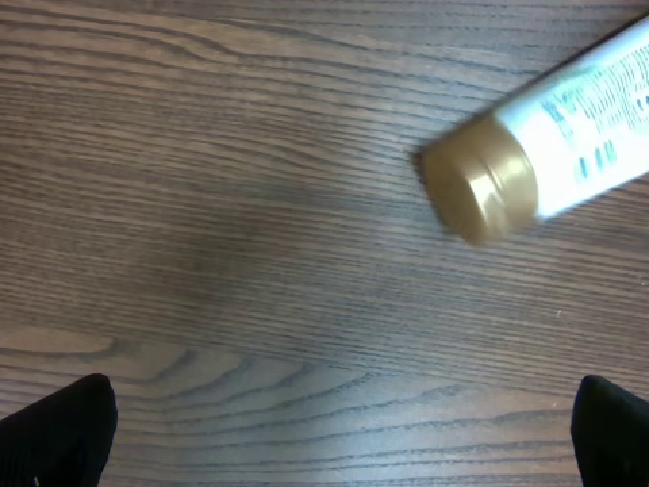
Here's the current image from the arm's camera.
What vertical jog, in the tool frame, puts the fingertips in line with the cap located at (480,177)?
19 mm up
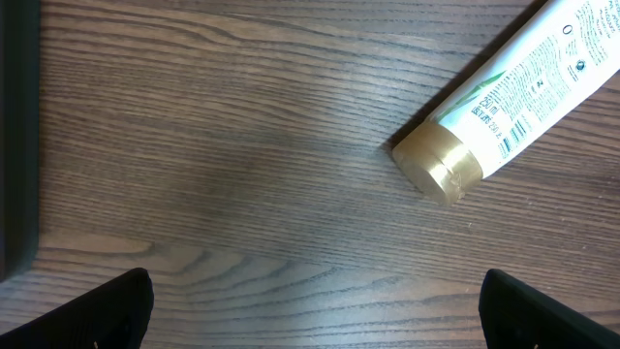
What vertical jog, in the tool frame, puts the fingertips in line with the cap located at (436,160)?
5 mm up
